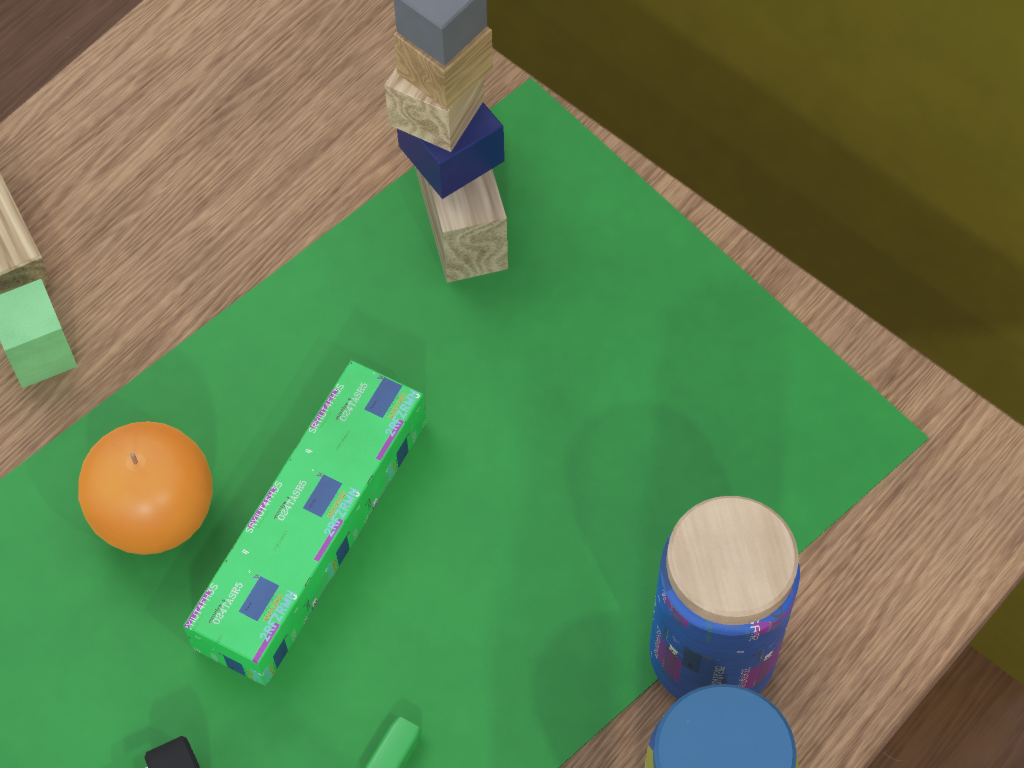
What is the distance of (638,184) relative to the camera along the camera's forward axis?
1285 millimetres

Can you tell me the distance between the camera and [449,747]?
44.47 inches

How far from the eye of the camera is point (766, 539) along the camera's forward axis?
103.0cm

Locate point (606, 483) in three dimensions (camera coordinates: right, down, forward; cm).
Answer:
(5.3, 5.5, 119.7)

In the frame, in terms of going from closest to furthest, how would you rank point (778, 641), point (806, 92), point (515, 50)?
point (778, 641) < point (806, 92) < point (515, 50)

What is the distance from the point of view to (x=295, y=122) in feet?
4.299

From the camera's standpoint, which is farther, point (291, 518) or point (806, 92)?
point (806, 92)

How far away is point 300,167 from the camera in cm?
129.6

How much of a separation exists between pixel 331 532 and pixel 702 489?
209 millimetres

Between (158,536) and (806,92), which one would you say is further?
(806,92)

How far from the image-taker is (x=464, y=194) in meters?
1.216

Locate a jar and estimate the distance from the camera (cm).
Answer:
(723, 596), 101.7 cm

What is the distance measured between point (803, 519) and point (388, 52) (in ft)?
1.299

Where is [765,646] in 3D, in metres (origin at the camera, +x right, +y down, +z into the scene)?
(0.125, 0.129, 1.059)

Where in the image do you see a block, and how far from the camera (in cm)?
(33, 334), 119.3 cm

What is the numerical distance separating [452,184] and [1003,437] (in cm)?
34.1

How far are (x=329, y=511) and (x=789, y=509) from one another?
0.254 metres

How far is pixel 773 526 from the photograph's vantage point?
103.3 centimetres

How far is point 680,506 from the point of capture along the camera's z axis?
3.905 feet
